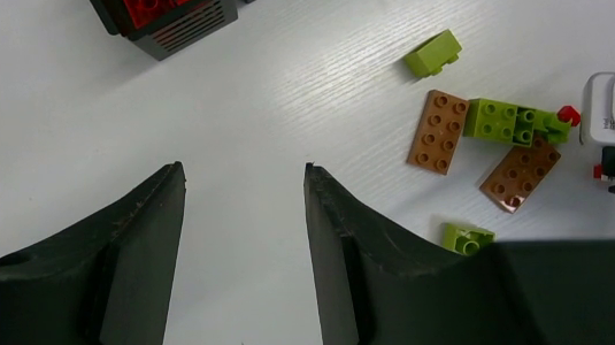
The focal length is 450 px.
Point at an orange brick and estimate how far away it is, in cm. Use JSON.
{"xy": [444, 115], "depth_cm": 36.2}
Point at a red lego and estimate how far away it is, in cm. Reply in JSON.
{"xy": [569, 115], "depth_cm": 36.8}
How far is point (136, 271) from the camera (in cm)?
9.5
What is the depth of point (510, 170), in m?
0.36
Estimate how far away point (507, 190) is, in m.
0.36
